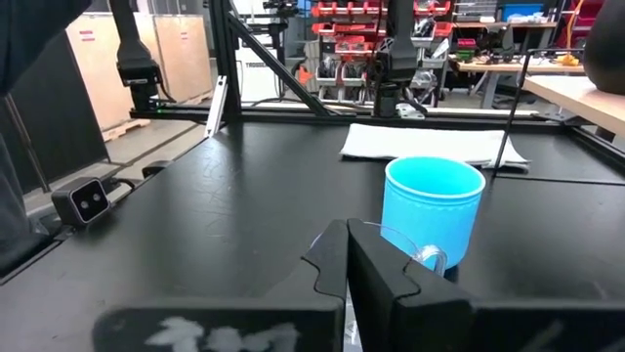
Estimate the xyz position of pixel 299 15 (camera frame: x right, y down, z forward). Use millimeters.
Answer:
(-149, -1716, 3319)

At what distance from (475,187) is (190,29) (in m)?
4.089

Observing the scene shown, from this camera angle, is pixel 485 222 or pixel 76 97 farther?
pixel 76 97

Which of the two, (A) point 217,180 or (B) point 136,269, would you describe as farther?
(A) point 217,180

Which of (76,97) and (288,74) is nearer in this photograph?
(288,74)

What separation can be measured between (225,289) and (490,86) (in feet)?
8.935

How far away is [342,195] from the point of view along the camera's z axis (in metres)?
0.445

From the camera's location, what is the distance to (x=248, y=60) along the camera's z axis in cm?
341.8

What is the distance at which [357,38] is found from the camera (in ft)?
7.354

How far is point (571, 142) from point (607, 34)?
0.373m

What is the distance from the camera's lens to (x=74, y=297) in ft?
0.945

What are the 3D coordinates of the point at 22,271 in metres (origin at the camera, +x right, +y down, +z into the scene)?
(-0.297, 0.096, 0.319)

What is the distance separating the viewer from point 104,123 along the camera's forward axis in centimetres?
298.3

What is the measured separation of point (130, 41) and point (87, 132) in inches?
89.45

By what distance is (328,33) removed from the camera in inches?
88.52

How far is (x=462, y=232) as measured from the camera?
276 mm

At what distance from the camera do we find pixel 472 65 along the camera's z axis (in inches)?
83.06

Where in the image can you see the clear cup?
[422,256]
